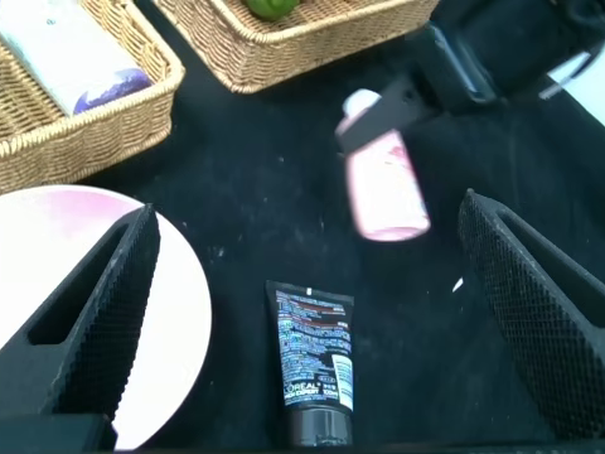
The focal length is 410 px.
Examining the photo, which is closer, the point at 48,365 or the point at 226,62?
the point at 48,365

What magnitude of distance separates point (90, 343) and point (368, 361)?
0.279 meters

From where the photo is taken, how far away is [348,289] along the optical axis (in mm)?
347

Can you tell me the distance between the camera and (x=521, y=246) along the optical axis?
97mm

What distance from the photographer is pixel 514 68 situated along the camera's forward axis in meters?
0.223

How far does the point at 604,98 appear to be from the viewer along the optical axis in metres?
0.680

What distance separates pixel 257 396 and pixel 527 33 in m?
0.268

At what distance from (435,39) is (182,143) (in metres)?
0.220

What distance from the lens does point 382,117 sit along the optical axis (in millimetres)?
245

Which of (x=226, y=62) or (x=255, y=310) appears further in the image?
(x=226, y=62)

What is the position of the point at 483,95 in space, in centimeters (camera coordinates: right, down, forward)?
(9.4, -6.9, 21.8)

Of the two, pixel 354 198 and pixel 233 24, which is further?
pixel 233 24

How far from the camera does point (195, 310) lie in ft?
0.769

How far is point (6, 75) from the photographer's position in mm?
305

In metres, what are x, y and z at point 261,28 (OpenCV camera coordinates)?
(-0.047, -0.226, 0.459)

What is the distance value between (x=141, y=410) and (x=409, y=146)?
37.5cm

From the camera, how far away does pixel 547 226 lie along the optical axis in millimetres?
496

